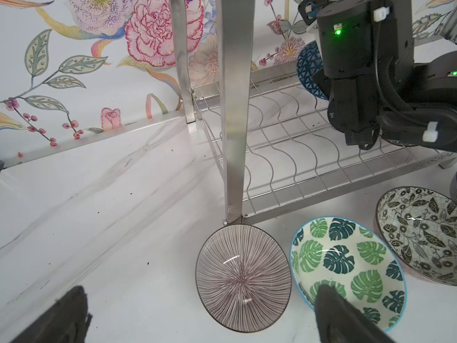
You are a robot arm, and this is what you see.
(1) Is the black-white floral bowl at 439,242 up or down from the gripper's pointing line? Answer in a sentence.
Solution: You'd move down.
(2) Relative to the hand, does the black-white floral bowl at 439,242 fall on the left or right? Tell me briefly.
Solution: Right, that's it.
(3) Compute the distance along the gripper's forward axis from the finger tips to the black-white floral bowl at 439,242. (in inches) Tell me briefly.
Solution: About 7 in along the axis.
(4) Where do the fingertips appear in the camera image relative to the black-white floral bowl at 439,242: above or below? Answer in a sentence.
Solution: The fingertips appear below the black-white floral bowl at 439,242 in the camera image.
